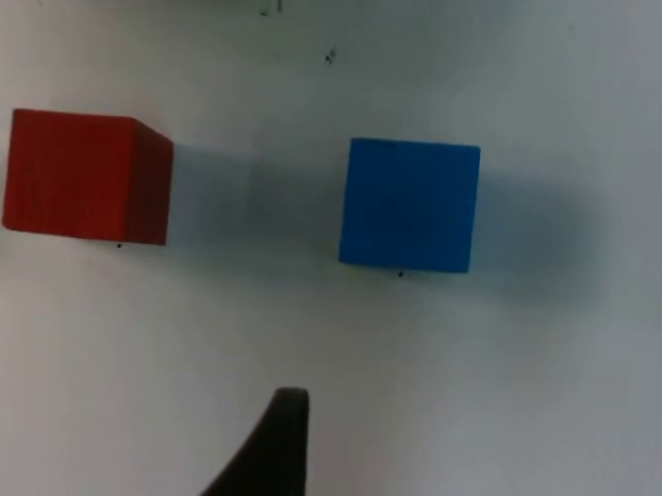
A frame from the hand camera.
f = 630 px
**How far off is the blue cube seen at (410, 205) from whoever took this picture?**
The depth of the blue cube seen at (410, 205) is 241 mm.

**How wide is the blue cube seen at (410, 205) where the fingers would close on it?**
The blue cube seen at (410, 205) is roughly 50 mm across.

